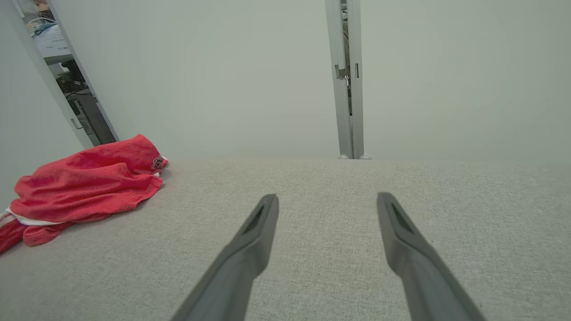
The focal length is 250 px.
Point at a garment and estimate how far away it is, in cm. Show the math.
Pixel: (87, 186)
Endpoints: (62, 159), (87, 222)
Apparent span = √((87 − 62)² + (222 − 159)²) = 68 px
Actual span ≈ 10.2 cm
Distance from the camera = focal length × actual span ÷ apparent span = 250 × 10.2 ÷ 68 = 37.5 cm
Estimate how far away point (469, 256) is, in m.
0.243
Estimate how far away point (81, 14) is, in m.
0.792
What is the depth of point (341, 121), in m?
0.743
